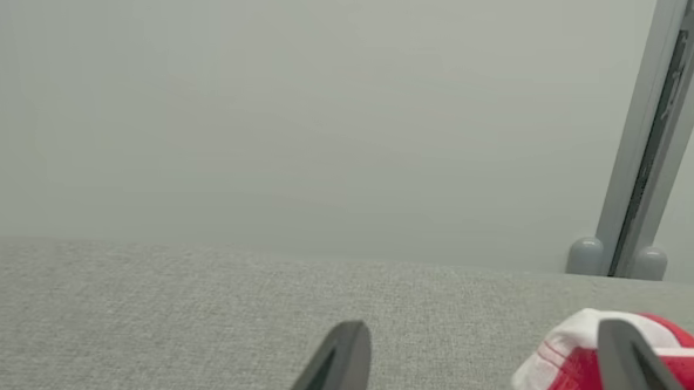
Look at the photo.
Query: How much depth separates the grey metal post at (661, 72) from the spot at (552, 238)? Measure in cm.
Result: My estimate is 9.0 cm.
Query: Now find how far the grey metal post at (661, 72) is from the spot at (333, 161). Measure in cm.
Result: About 35.2 cm, straight-line.
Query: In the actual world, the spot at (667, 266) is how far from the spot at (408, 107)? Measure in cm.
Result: Roughly 35.3 cm in a straight line.
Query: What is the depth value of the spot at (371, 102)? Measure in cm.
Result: That's 61.3 cm.
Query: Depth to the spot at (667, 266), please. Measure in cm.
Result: 61.5 cm from the camera.
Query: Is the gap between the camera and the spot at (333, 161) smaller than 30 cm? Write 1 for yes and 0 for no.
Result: 0
